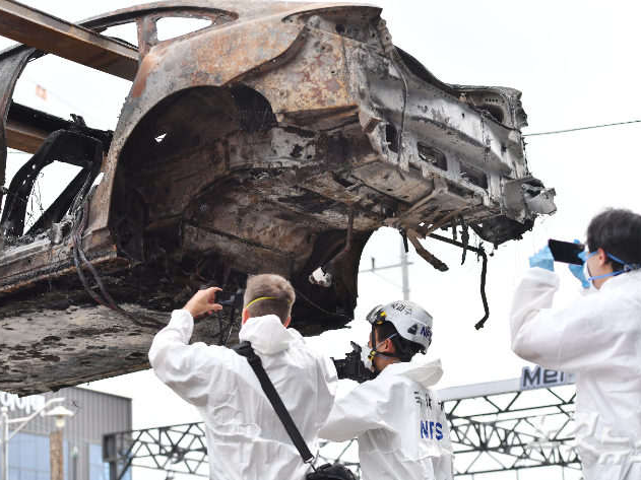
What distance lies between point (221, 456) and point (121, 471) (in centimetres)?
1968

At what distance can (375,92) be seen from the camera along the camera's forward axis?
12.6 feet

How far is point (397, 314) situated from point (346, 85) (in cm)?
126

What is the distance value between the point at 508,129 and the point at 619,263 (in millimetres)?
1884

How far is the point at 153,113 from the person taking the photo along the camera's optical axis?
426 cm

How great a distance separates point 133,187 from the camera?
14.8ft

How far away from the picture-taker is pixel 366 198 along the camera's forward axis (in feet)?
14.1

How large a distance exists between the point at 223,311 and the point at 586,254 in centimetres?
273

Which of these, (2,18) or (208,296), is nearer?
(208,296)

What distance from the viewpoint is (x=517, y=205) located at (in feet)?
14.9

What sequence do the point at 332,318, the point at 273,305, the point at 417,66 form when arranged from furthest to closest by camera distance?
the point at 332,318 → the point at 417,66 → the point at 273,305

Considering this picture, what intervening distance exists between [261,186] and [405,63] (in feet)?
3.13

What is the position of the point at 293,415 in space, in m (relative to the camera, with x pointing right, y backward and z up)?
(-0.11, -3.35, -0.70)

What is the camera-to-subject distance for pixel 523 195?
4563 mm

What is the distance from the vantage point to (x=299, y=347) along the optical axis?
3530 mm

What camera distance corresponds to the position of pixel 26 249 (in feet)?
15.1

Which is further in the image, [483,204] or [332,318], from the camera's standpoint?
[332,318]

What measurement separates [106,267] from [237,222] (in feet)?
2.70

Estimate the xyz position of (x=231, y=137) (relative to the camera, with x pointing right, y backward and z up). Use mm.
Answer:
(-450, -4247, 516)

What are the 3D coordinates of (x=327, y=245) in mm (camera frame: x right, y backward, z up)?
(44, -5211, -31)

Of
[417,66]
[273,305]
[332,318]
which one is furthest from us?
[332,318]

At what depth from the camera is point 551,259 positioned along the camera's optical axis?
2.98m

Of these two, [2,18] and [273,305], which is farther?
[2,18]
